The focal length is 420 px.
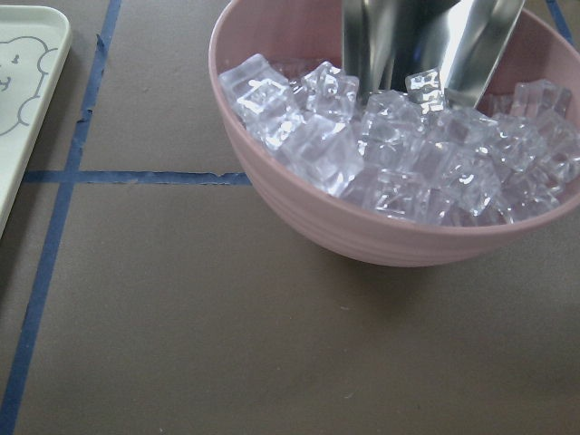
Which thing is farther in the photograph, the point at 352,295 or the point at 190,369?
the point at 352,295

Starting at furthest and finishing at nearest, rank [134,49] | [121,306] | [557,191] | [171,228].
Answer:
[134,49] > [171,228] > [121,306] > [557,191]

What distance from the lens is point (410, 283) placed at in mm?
266

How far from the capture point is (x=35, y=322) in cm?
24.9

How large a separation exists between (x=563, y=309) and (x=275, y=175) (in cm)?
21.0

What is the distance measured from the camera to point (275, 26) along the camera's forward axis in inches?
10.09

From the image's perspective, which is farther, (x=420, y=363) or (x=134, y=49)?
(x=134, y=49)

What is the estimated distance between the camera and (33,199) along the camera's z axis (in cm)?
28.4

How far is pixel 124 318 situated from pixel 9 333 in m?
0.066

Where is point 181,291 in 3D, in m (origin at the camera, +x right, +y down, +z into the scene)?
(-0.067, 0.044, 0.260)

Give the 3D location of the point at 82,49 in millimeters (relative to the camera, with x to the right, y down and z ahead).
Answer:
(-170, -140, 345)

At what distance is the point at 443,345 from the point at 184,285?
0.161 meters

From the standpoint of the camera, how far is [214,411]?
0.759 feet

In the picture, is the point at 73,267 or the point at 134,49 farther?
the point at 134,49

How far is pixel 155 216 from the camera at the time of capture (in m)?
0.281

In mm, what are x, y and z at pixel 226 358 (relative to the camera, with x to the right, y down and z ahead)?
(-37, 80, 244)

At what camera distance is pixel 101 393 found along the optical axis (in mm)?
233

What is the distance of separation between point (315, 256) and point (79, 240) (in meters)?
0.153

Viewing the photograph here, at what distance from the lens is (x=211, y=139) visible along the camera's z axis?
0.309m

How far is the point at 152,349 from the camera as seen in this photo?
0.245m

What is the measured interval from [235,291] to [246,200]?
6.4 centimetres

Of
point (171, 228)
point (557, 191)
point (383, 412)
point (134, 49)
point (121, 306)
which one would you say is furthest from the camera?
point (134, 49)

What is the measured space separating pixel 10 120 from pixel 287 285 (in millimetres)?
239
